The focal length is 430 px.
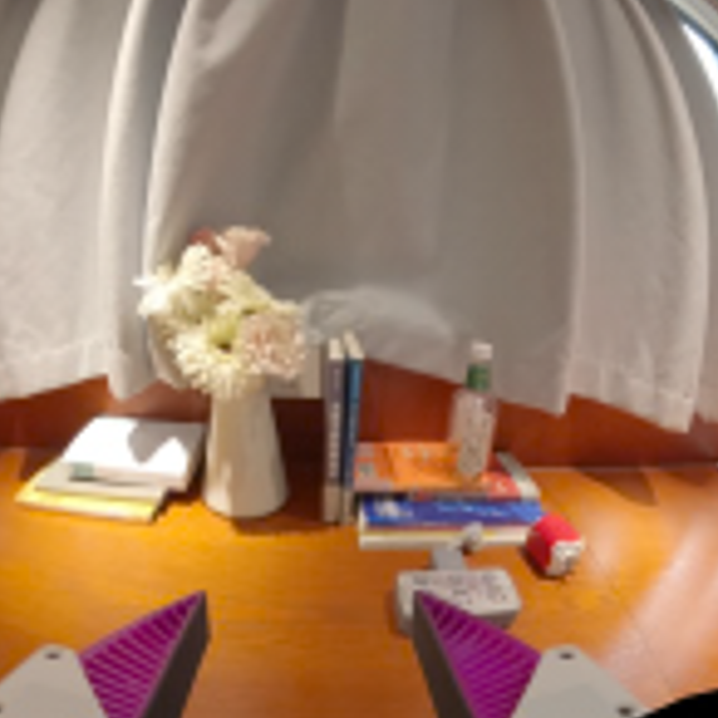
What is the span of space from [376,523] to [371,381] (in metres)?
0.246

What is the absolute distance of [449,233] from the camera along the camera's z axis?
0.678 metres

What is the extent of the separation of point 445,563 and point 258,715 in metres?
0.275

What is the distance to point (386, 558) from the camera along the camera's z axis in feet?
1.663

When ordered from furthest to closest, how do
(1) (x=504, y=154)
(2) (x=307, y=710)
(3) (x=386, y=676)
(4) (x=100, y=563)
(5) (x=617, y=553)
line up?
(1) (x=504, y=154), (5) (x=617, y=553), (4) (x=100, y=563), (3) (x=386, y=676), (2) (x=307, y=710)

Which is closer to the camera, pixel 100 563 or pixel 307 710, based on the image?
pixel 307 710

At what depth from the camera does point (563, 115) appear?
502 mm

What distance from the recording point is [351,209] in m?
0.654

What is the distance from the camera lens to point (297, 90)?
58.1 centimetres

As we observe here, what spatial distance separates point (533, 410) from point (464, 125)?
1.680 ft

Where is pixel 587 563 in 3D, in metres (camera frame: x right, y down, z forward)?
(0.336, 0.267, 0.495)

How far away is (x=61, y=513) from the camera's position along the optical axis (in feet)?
1.709

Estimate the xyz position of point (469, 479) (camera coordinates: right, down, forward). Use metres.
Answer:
(0.165, 0.169, 0.597)

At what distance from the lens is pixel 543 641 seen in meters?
0.365

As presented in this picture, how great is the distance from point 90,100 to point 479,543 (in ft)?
3.036

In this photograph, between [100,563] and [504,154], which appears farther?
[504,154]

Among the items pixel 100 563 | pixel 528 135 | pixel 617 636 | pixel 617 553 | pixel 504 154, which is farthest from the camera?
pixel 504 154

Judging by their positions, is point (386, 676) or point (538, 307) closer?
point (386, 676)

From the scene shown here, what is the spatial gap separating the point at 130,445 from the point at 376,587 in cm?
45.0

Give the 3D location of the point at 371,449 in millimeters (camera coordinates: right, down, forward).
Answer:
(21, 147, 692)

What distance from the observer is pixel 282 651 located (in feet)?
1.148

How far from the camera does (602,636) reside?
0.360 m

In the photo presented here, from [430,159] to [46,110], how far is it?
25.23 inches
